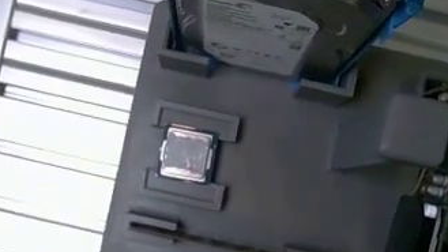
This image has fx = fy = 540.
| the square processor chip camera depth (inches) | 14 |
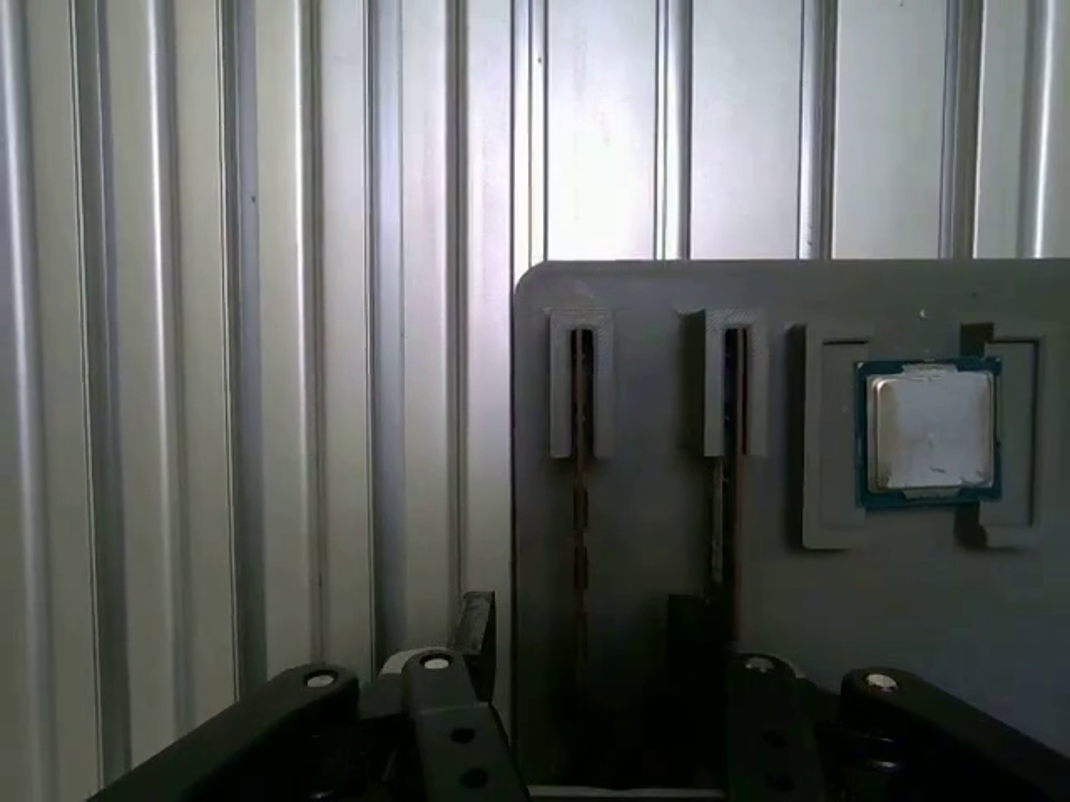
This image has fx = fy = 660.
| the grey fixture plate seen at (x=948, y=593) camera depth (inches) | 7 |
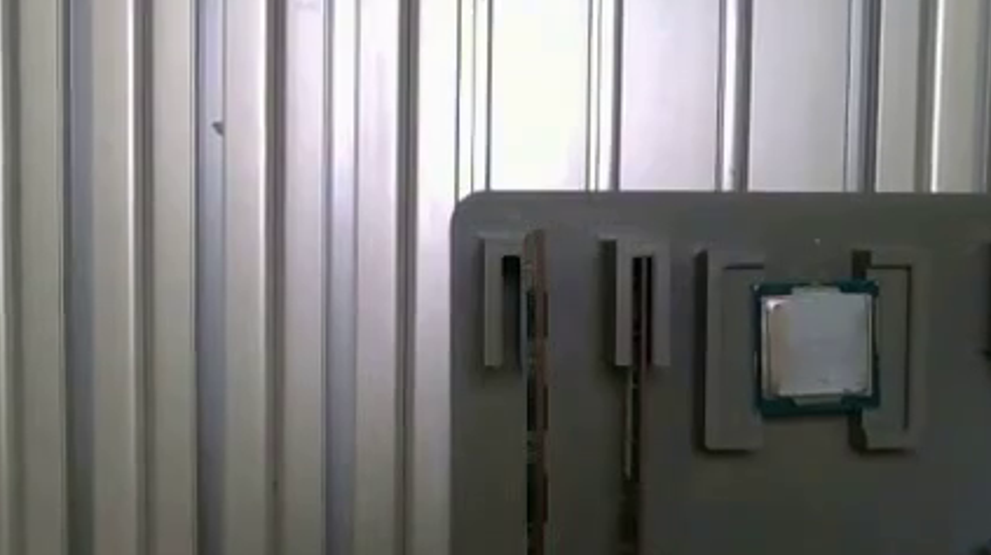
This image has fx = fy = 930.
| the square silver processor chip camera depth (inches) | 10 |
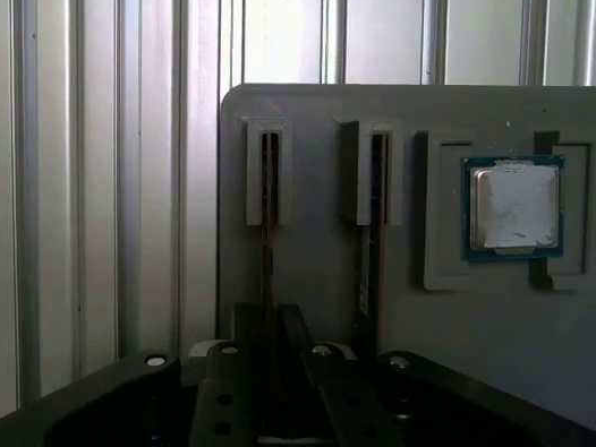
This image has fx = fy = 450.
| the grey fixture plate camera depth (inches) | 7 |
